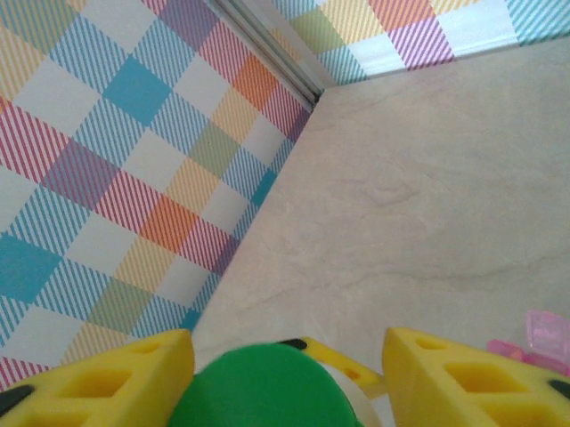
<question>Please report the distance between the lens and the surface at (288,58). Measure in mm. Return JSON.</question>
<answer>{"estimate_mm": 756}</answer>
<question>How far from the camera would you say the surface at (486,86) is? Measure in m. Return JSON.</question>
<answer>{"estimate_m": 0.477}</answer>
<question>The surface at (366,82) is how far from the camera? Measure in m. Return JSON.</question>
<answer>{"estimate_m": 0.676}</answer>
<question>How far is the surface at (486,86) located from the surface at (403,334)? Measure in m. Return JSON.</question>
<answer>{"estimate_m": 0.513}</answer>
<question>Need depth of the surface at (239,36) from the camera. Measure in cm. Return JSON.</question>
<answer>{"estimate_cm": 71.0}</answer>
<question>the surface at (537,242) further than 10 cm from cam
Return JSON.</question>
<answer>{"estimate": true}</answer>
